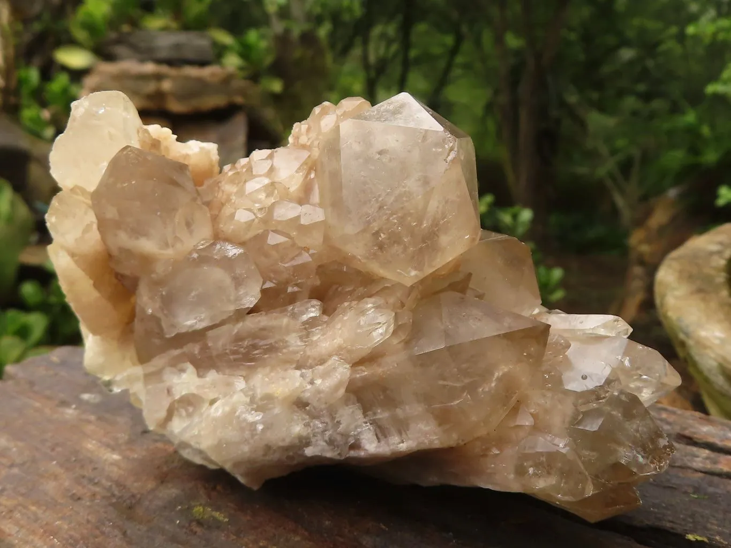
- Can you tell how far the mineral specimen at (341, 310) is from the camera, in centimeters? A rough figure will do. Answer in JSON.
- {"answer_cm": 15}
